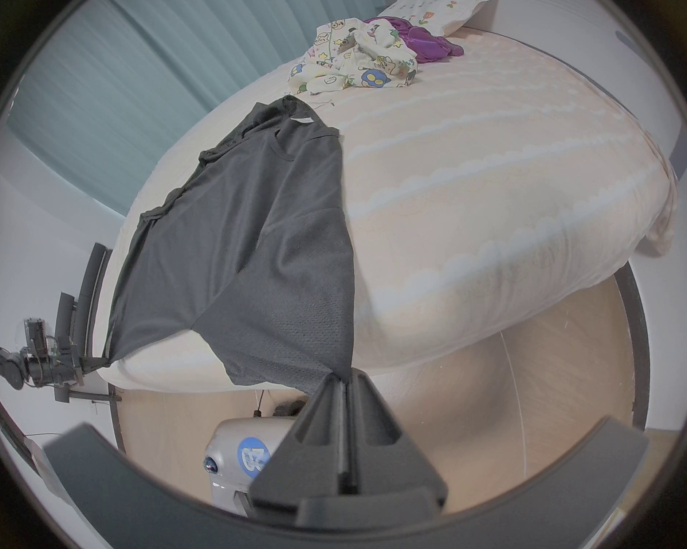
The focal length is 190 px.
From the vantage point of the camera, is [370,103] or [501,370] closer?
[370,103]

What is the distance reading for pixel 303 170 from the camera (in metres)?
0.179

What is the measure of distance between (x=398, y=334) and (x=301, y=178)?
0.547 ft

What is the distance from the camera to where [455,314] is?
116 mm

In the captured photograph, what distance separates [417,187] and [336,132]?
5.32 inches

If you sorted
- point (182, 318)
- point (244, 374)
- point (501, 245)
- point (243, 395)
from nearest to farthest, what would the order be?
1. point (501, 245)
2. point (244, 374)
3. point (182, 318)
4. point (243, 395)

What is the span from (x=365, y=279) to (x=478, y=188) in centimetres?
12.2

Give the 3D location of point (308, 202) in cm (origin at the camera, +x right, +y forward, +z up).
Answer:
(-3.0, 15.6, 6.3)

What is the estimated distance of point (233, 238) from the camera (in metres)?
0.183

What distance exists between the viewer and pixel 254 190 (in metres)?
0.188

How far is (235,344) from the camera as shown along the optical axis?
13.2 centimetres

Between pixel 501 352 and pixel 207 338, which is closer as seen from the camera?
pixel 207 338

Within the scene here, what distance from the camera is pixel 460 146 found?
0.147m

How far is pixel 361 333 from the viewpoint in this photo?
0.127 meters

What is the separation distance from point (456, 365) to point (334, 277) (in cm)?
49.0

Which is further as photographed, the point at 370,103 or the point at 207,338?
the point at 370,103

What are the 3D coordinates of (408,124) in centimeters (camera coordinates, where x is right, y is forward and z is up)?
(7.6, 17.8, 17.4)

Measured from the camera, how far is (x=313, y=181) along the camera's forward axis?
0.169 meters

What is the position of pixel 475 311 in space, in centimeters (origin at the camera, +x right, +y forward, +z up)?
(9.1, 11.4, -2.5)

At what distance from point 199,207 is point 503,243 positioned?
1.217ft

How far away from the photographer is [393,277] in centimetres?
13.0

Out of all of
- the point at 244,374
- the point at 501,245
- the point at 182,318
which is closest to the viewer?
the point at 501,245

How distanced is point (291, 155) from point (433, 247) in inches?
8.03
